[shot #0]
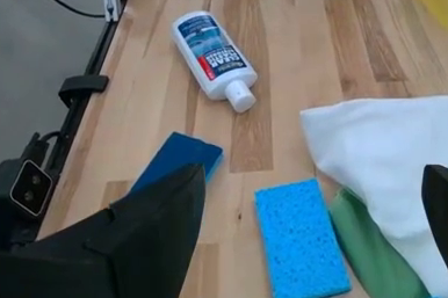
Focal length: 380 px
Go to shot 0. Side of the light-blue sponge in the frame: right.
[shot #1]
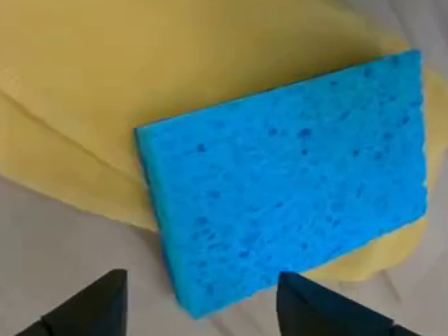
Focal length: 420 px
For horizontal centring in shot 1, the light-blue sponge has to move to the left.
